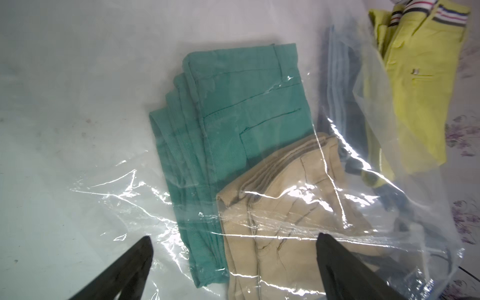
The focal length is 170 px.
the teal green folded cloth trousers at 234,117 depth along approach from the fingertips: 0.150m
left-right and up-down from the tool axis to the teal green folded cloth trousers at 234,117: left by 0.004m; up by 0.023m
